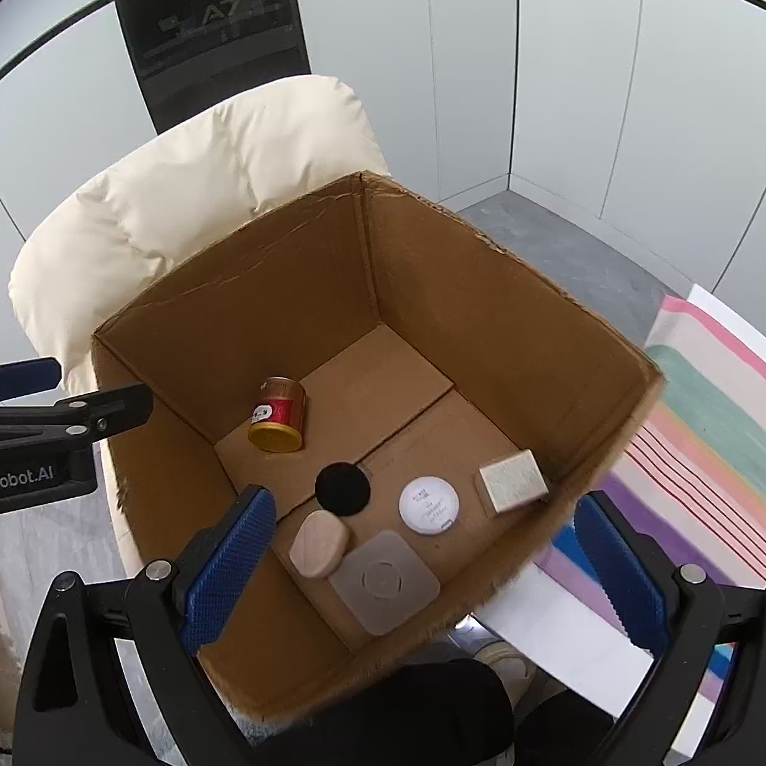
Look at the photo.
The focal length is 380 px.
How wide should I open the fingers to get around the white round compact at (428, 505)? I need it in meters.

0.057 m

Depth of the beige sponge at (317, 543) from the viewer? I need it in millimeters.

311 mm

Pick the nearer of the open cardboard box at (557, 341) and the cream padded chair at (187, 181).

the open cardboard box

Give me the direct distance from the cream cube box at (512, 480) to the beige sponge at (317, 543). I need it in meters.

0.182 m

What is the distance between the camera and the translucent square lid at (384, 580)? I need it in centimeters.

30.4 cm

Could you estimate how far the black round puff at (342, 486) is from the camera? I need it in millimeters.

361 mm

